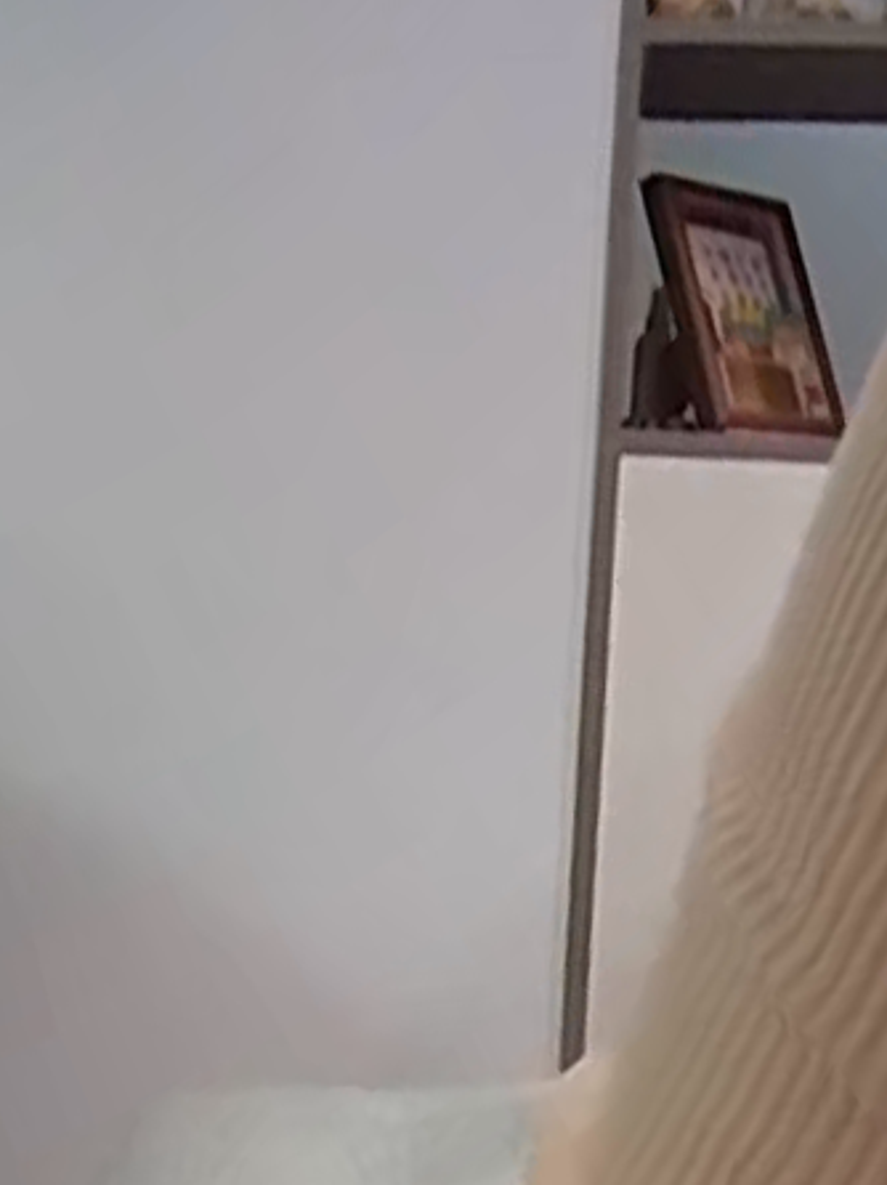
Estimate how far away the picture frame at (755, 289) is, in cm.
141.0
